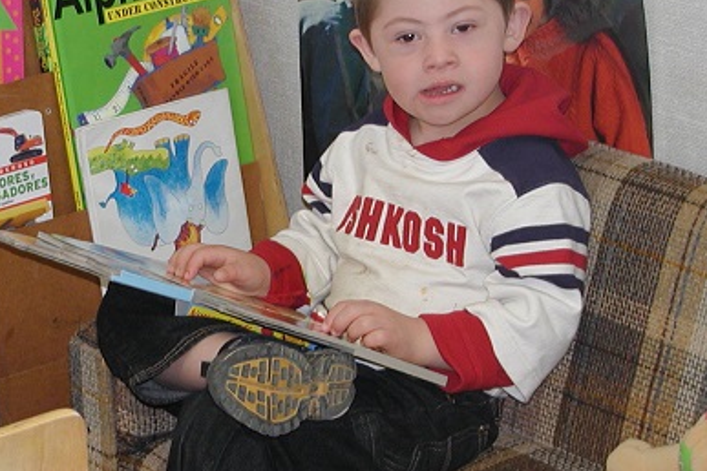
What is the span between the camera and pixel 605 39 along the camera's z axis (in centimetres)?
258

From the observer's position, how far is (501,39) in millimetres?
2455

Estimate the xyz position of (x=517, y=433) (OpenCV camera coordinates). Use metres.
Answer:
(0.23, 0.28, 2.55)

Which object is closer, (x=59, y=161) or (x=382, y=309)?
(x=382, y=309)

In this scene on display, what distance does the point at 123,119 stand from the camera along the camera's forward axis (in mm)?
3037

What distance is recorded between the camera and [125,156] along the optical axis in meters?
3.05

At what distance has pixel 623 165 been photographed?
2438mm

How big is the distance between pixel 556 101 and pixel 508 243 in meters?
0.22

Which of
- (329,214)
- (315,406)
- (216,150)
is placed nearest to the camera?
(315,406)

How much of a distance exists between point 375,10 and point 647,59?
0.40 meters

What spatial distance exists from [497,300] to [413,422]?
197 mm

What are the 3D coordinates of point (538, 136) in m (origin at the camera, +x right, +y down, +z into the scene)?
(0.25, -0.14, 2.42)

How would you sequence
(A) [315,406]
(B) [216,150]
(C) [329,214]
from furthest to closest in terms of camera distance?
(B) [216,150] > (C) [329,214] > (A) [315,406]

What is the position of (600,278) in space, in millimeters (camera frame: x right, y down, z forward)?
(335, 58, 2421)

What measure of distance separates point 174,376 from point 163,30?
34.3 inches

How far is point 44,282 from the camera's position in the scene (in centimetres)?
301

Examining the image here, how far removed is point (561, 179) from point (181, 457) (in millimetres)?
624

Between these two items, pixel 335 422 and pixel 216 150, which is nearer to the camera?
pixel 335 422

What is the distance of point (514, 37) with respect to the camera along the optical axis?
2491 mm

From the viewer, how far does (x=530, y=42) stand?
8.78 ft

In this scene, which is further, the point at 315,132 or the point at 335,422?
the point at 315,132

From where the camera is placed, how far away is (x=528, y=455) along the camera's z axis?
2.47 metres

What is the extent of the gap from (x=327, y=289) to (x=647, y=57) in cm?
58
